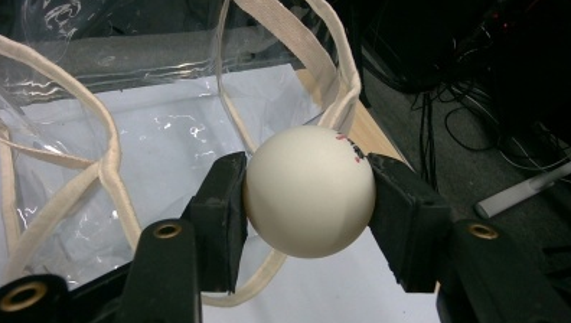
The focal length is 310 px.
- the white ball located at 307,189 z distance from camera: 0.08 m
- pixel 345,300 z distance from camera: 0.32 m
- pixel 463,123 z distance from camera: 1.52 m
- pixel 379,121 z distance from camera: 1.39 m
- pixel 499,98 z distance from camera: 1.50 m
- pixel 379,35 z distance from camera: 1.54 m
